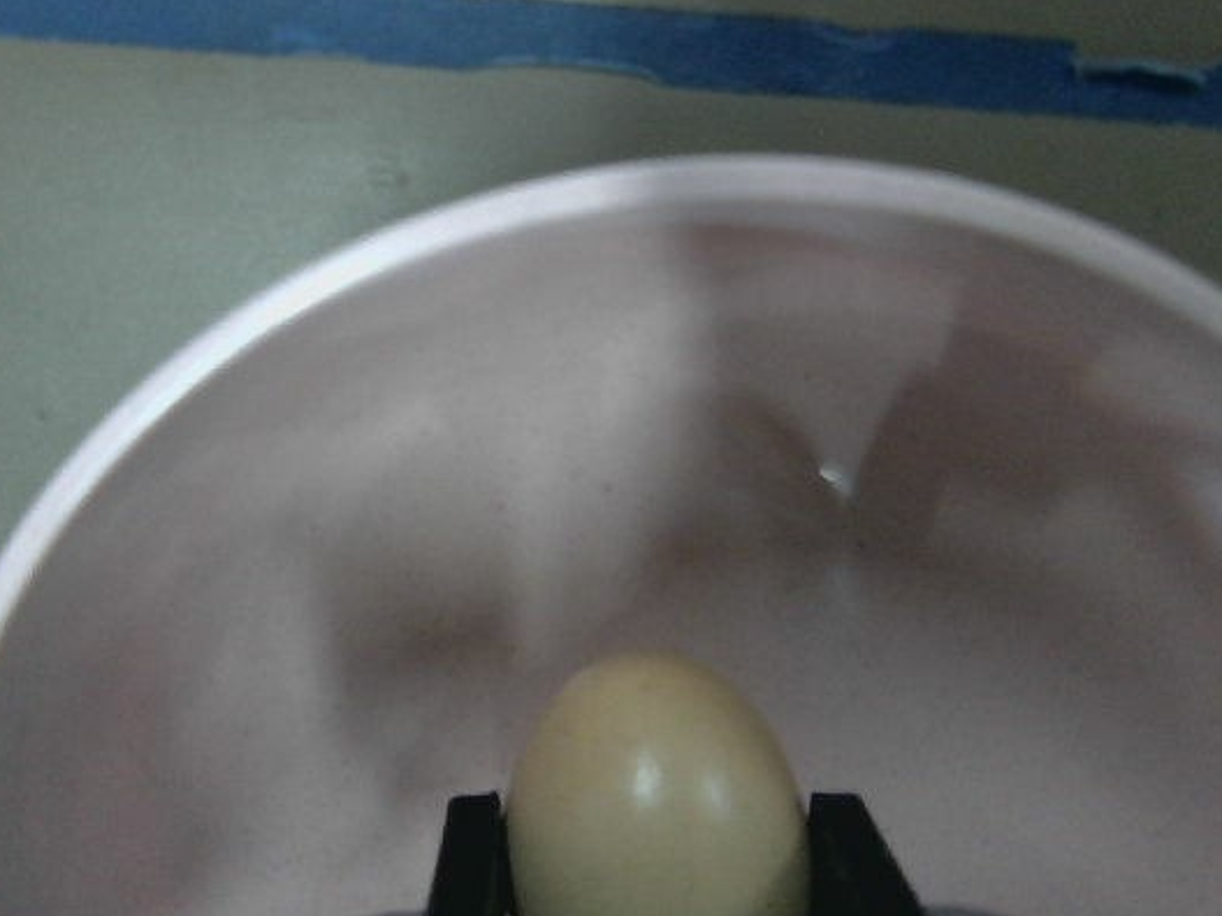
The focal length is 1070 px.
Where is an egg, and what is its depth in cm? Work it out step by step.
Pixel: (659, 854)
Endpoints: (508, 841), (805, 841)
Apparent span = 805 - 508 = 297 px
Physical span ≈ 3.9 cm
Depth = focal length × physical span / apparent span = 1070 × 3.9 / 297 = 14.1 cm
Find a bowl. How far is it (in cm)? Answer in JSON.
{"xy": [896, 444], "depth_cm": 14.5}
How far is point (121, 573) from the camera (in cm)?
10.9
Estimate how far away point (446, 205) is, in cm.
15.1
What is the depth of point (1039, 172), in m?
0.150
